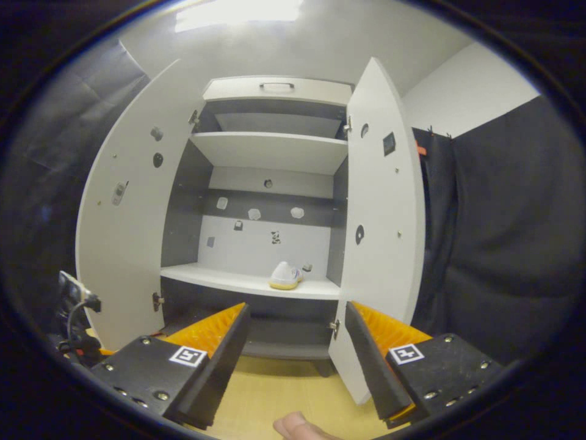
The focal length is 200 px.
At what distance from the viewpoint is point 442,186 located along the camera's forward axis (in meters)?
0.850

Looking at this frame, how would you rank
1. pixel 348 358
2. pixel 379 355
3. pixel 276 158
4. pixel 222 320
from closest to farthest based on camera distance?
pixel 379 355 < pixel 222 320 < pixel 348 358 < pixel 276 158

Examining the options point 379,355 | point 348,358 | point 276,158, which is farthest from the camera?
point 276,158

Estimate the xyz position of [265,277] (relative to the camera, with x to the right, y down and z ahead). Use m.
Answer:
(-0.092, 0.217, 0.624)

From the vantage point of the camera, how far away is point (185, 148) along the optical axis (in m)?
0.477

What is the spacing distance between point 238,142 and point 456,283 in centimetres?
125.3

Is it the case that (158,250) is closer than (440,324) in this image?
Yes

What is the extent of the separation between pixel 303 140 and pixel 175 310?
700 millimetres

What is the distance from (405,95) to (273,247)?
7.136 feet

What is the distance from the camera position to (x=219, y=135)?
1.622 ft

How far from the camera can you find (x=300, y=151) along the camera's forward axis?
1.930 feet

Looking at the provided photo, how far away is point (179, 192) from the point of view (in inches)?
19.82

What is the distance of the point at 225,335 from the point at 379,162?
33.1cm

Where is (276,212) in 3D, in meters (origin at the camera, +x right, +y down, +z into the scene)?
(-0.063, -0.033, 0.732)

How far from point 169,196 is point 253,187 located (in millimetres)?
356

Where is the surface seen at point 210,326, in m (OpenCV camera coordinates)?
(-0.054, 0.078, 0.101)

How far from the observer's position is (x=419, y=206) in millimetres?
192

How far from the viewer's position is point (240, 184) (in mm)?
741

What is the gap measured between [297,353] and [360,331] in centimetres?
44.4

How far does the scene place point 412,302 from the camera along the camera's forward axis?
0.568 ft

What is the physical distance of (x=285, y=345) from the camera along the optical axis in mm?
451

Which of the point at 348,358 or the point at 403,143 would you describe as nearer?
the point at 403,143

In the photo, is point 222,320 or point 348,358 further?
point 348,358
